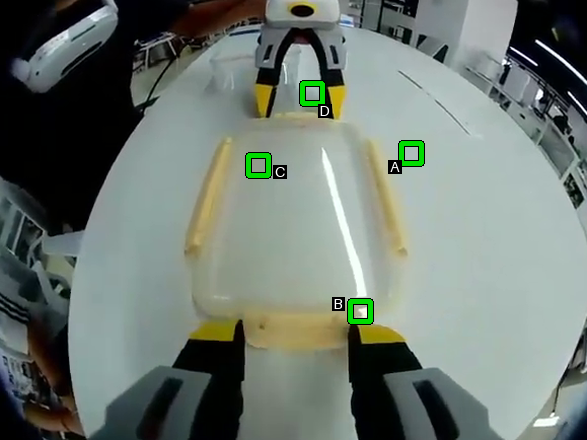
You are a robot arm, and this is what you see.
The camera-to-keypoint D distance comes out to 28.8 centimetres.
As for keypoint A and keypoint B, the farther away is keypoint A.
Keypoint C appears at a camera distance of 19.2 centimetres.
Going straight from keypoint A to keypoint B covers 18.8 centimetres.
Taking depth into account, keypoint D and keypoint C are 18.4 centimetres apart.
